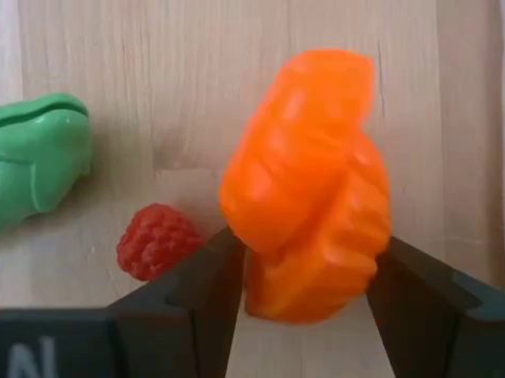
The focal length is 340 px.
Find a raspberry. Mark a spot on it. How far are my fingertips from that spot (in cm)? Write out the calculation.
Where the fingertips would meet: at (305, 243), depth ≈ 10.9 cm
Raspberry: at (160, 240), depth ≈ 9.9 cm
Ahead = object depth − fingertip depth = 9.9 − 10.9 = -1.0 cm
Right of the fingertips ≈ -4.3 cm
Down from the fingertips ≈ -0.2 cm
Distance = √(ahead² + right² + down²) = √((-1.0)² + (-4.3)² + (-0.2)²) = 4.4 cm
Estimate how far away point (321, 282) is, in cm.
8.0
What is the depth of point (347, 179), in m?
0.081
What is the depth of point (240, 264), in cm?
9.1
